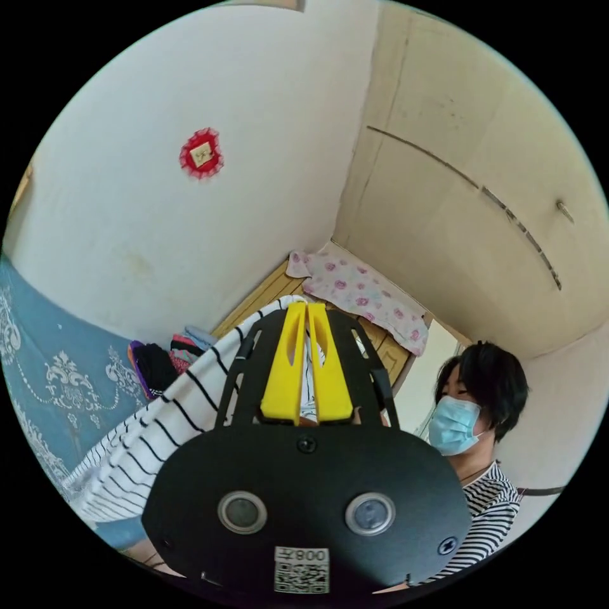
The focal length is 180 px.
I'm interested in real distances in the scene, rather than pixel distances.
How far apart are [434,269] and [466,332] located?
4.390ft

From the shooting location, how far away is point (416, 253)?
7.272ft

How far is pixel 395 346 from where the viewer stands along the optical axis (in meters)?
2.23

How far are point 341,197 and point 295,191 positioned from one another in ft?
3.56

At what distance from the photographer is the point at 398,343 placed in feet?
7.34

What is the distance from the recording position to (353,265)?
268.2 cm

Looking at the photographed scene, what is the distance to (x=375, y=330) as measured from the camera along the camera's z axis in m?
2.32

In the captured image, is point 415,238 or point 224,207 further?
point 415,238

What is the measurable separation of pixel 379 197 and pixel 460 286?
1712 mm

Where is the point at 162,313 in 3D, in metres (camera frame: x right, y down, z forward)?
(-1.371, 0.028, 1.353)

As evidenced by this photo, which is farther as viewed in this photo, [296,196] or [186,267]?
[296,196]

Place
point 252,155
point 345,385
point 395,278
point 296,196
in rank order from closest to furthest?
1. point 345,385
2. point 252,155
3. point 296,196
4. point 395,278

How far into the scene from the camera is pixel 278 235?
202.3 cm

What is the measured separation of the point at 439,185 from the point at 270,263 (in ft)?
7.58

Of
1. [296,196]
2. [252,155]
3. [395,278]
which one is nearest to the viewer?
[252,155]

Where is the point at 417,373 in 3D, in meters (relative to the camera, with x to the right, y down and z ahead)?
(1.441, 0.831, 1.997)

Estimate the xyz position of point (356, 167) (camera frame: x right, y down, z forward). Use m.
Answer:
(0.660, -1.905, 1.881)

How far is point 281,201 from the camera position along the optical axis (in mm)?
1650

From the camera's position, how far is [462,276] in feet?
6.13

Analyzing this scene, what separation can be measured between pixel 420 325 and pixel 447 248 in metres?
1.11

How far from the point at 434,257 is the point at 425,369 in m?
1.54

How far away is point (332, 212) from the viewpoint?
2.54 meters
